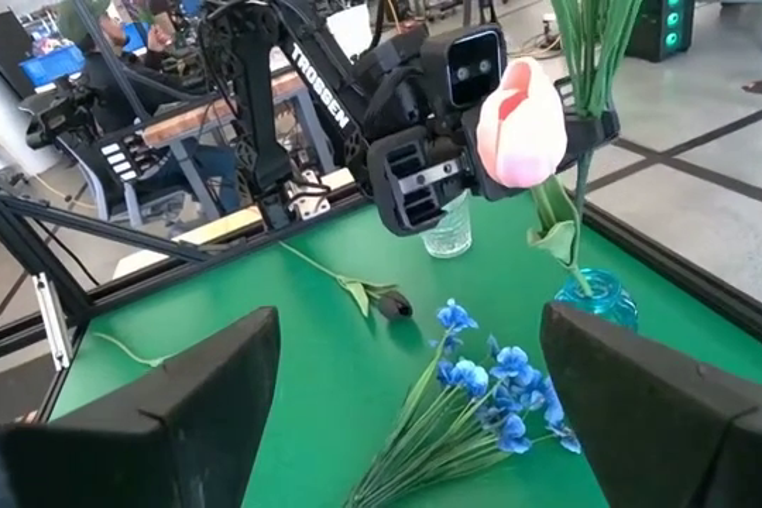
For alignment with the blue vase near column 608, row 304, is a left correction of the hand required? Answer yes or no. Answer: no
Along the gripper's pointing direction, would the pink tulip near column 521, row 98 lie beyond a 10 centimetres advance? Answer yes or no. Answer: no
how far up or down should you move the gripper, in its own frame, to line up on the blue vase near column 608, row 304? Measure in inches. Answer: down by 3.3 inches
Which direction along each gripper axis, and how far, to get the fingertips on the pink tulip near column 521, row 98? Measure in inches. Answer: right by 1.7 inches, then up by 2.0 inches, then forward by 2.8 inches
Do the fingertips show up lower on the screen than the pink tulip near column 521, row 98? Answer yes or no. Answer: yes
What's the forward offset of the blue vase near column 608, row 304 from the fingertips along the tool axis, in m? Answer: approximately 0.176 metres
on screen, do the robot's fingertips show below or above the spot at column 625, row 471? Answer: above
